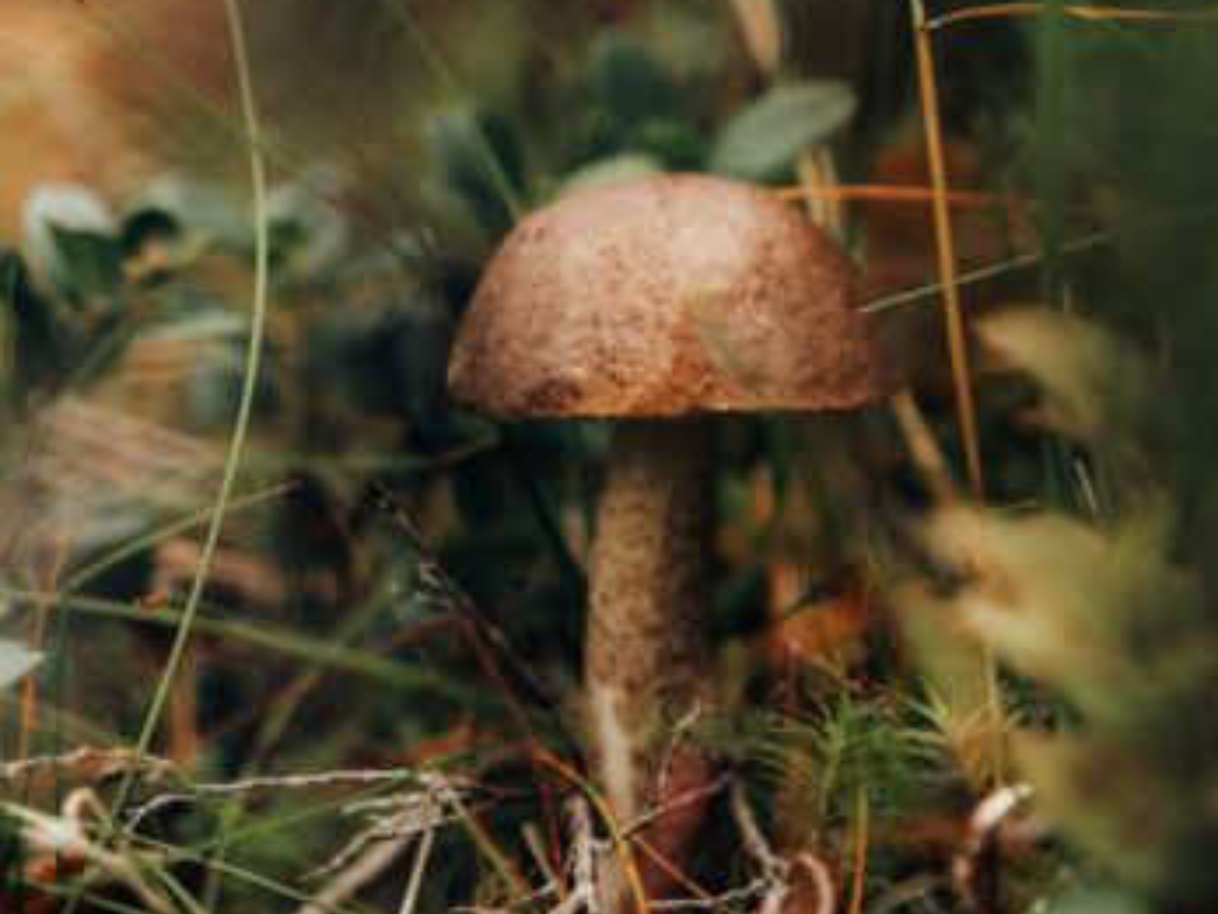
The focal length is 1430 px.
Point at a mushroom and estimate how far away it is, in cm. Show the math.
Pixel: (666, 376)
Edge pixels: (624, 824), (680, 173)
Apparent size = sqrt((680 - 624)**2 + (824 - 173)**2) = 653 px
True size ~ 12.4 cm
Depth = focal length * true size / apparent size = 1430 * 12.4 / 653 = 27.2 cm
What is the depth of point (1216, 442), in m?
0.17
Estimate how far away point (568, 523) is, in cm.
33.4
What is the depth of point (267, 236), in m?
0.33
